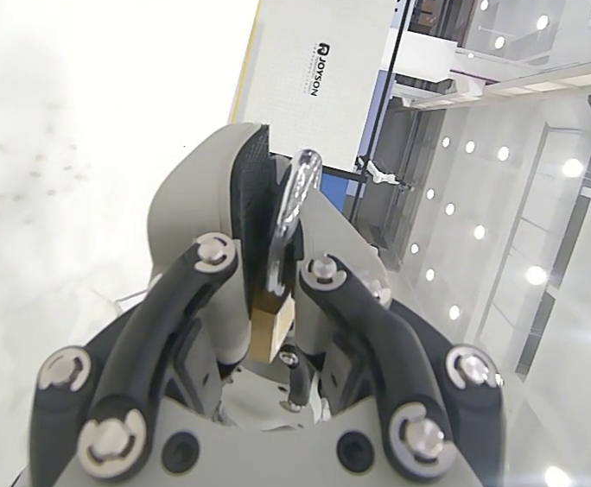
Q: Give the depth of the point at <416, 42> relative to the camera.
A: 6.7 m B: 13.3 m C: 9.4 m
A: A
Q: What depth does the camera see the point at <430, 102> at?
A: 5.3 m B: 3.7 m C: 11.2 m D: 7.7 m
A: D
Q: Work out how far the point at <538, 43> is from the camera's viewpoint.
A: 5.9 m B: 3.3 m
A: A
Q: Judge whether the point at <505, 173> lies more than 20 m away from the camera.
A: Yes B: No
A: B
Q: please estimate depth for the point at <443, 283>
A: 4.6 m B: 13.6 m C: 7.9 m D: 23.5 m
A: C
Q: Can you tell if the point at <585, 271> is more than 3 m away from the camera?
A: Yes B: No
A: A
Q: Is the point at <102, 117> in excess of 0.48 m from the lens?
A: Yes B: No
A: B
